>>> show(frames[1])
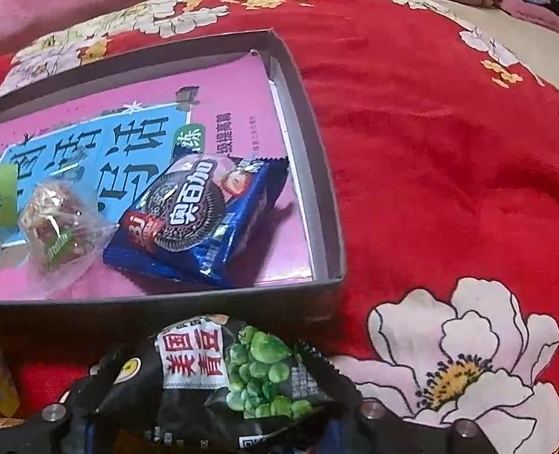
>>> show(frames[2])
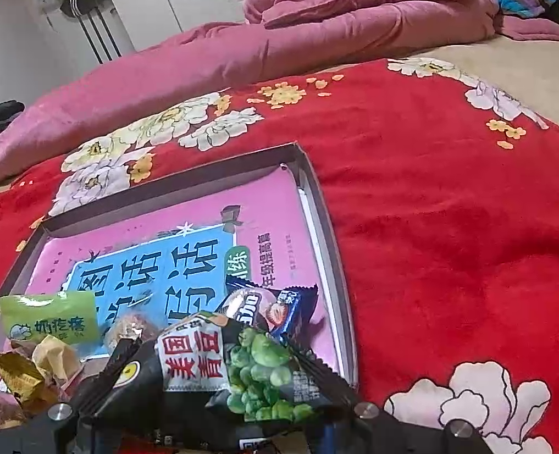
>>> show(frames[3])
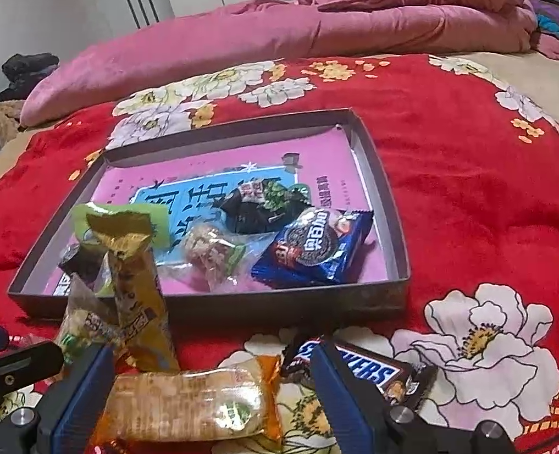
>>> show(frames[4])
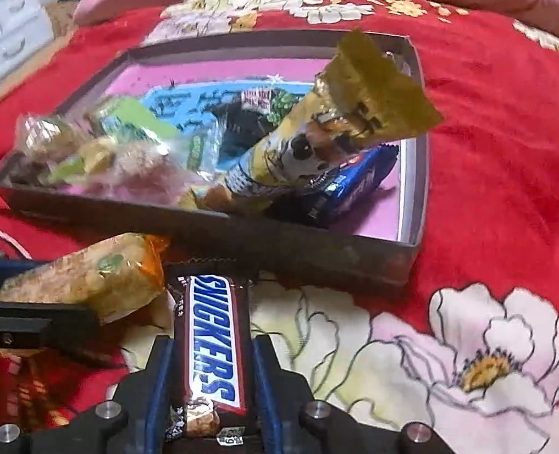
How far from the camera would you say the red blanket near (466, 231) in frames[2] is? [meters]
approximately 0.206 m

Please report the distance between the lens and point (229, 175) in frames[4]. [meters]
approximately 0.135 m

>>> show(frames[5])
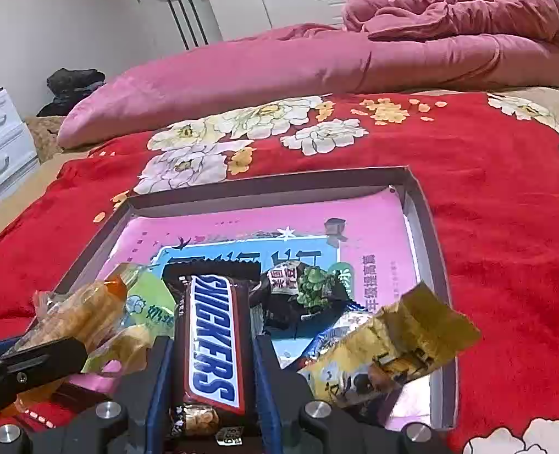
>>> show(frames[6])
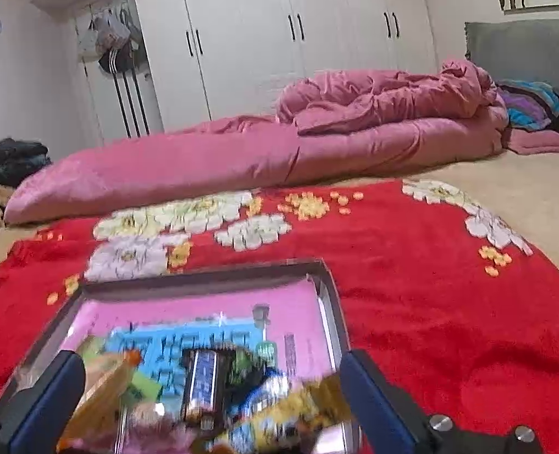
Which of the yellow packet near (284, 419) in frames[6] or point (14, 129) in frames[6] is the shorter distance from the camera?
the yellow packet near (284, 419) in frames[6]

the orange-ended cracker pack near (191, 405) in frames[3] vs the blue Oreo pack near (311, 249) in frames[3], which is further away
the blue Oreo pack

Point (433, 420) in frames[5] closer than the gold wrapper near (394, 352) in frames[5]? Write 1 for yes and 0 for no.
0

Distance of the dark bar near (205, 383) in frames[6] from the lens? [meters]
approximately 0.207 m

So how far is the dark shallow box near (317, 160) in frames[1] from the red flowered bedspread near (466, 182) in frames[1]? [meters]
approximately 0.096 m

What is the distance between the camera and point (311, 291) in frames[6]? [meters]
approximately 0.349 m

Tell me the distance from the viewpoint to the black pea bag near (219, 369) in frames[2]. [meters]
approximately 0.083 m

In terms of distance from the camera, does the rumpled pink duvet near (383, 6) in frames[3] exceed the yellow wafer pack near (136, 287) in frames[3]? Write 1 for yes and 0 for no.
1

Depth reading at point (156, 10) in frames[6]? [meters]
approximately 2.156 m

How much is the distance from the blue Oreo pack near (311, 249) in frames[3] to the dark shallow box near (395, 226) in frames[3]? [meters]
approximately 0.058 m

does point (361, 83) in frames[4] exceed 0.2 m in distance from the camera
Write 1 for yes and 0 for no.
0

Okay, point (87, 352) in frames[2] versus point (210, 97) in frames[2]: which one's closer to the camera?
point (87, 352) in frames[2]

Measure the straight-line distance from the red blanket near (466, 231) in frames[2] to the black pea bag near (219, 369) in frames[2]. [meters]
approximately 0.194 m

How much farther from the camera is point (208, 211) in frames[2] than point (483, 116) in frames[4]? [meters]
0.096 m

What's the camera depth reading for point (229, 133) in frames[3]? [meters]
approximately 0.362 m

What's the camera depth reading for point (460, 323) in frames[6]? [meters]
approximately 0.272 m

